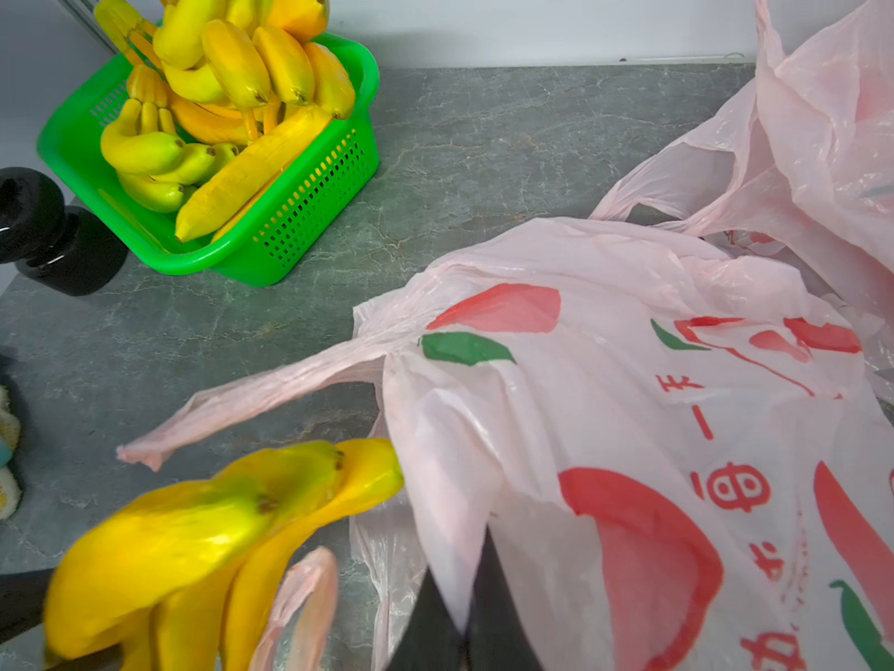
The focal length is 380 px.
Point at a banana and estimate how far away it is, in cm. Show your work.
Location: (283, 54)
Endpoints: (269, 71), (306, 55)
Span in pixels = sqrt((306 - 269)**2 + (71 - 55)**2) = 40 px
Actual span ~ 3.1 cm
Depth = focal length * actual span / span in pixels = 380 * 3.1 / 40 = 29.4 cm
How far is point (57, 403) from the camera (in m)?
0.39
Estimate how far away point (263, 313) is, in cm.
38.2
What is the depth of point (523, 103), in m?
0.42
